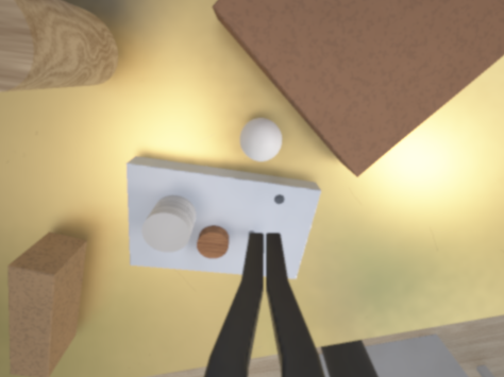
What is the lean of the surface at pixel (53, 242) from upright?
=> 0 deg.
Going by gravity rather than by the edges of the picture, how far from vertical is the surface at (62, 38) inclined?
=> 0 deg.
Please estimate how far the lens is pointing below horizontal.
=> 67 deg.
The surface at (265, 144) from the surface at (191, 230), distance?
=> 0.08m.
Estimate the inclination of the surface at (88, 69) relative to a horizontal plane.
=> 90 deg.
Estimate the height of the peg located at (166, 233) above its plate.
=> 0.03m.
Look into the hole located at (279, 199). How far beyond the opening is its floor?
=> 0.01m.
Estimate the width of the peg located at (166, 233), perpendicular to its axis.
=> 0.03m.
